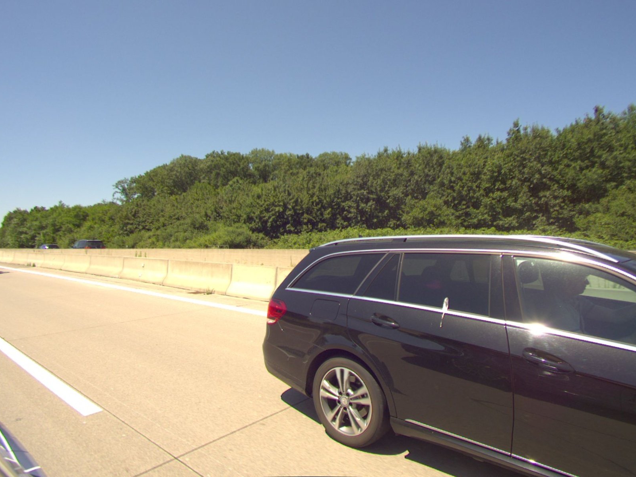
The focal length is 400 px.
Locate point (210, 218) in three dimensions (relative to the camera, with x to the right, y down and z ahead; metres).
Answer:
(-16.92, -2.99, 62.15)

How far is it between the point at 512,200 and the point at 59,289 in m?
46.0

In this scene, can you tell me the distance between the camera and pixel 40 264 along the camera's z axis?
22.7 metres

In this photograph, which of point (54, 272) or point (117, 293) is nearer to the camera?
point (117, 293)

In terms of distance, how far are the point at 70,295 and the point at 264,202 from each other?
1791 inches

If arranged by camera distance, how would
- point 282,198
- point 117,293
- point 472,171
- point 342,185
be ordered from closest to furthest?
point 117,293 < point 472,171 < point 282,198 < point 342,185

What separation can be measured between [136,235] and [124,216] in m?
10.2

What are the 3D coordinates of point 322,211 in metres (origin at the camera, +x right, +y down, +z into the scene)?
(0.67, -4.07, 61.21)

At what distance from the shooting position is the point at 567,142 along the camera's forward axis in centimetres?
4416

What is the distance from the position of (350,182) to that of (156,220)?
1435 inches

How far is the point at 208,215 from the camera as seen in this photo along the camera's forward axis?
6223 cm

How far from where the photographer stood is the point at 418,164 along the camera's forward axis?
55.6 meters

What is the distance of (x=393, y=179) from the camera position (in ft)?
188

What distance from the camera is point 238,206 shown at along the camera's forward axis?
5856cm

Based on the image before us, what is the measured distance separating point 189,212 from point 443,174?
40.7m

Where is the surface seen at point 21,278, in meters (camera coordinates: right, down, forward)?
(-12.63, 1.67, 16.79)

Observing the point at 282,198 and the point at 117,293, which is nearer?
the point at 117,293

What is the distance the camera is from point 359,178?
2321 inches

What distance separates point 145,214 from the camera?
240 feet

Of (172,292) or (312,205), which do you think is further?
(312,205)

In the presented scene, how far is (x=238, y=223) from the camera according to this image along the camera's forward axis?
58.2 metres

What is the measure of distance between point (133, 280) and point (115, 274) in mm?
1744

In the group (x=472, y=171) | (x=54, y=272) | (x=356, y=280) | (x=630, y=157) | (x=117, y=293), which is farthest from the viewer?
(x=472, y=171)
